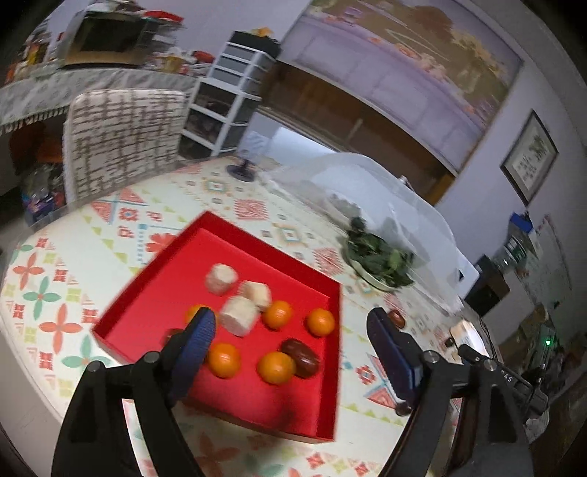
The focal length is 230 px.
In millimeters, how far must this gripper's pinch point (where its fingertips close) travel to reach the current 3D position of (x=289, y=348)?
118

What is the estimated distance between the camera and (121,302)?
16.1 centimetres

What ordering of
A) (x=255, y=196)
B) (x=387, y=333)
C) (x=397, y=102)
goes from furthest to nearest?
(x=397, y=102), (x=255, y=196), (x=387, y=333)

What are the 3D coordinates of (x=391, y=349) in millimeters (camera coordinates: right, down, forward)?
(41, 42, 80)

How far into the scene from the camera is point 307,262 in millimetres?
402

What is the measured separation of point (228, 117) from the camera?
3.933 feet

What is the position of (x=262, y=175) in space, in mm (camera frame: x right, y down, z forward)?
(-77, -190, 558)

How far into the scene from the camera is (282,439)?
6.33 inches

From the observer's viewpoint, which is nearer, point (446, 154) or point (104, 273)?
point (104, 273)

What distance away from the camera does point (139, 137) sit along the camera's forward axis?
0.446 meters

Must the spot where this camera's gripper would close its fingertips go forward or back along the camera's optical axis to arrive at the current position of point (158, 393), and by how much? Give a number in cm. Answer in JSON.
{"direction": "back", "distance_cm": 7.9}

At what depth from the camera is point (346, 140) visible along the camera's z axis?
145.5 cm

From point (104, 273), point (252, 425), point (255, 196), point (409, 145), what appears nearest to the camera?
point (252, 425)

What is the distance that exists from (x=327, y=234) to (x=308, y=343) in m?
0.309

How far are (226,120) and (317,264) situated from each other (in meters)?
1.241

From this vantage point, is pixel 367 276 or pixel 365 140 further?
pixel 365 140

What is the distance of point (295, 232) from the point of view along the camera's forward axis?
45.6 centimetres

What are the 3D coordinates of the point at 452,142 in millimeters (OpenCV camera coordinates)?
(1094, -726, 1124)

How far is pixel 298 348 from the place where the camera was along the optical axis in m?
0.224

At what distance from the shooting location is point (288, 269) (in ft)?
1.107

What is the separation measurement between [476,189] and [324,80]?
131.7 cm

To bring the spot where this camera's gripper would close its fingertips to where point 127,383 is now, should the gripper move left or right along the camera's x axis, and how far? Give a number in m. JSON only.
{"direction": "left", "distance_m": 0.060}

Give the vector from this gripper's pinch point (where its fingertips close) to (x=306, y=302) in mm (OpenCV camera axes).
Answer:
(21, 43, 192)

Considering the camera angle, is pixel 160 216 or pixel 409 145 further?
pixel 409 145

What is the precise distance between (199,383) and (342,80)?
1620 millimetres

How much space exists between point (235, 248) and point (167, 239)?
10.3 cm

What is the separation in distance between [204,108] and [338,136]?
95.8 centimetres
